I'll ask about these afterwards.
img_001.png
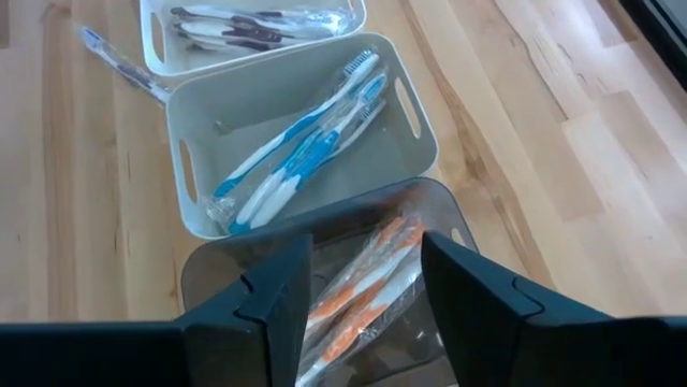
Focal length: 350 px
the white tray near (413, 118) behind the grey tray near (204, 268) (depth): 5.0 cm
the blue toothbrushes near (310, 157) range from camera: 29.9 cm
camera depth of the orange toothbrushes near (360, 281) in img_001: 26.3 cm
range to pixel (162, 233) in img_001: 32.8 cm
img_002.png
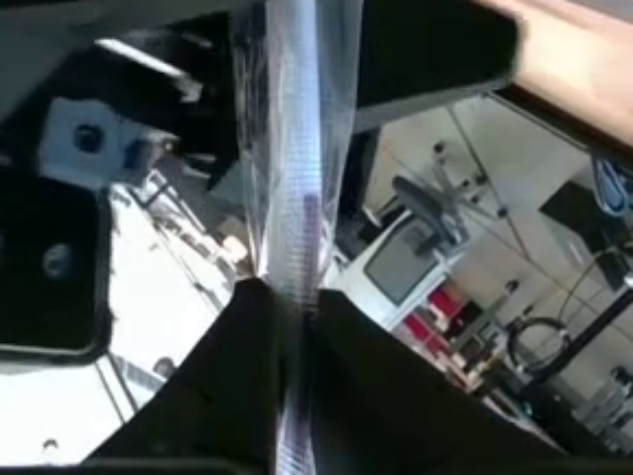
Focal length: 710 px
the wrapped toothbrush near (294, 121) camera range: 10.3 cm
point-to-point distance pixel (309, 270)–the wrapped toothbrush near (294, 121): 2.2 cm
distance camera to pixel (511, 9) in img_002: 58.4 cm
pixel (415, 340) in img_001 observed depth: 28.8 cm
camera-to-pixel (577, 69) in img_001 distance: 37.0 cm
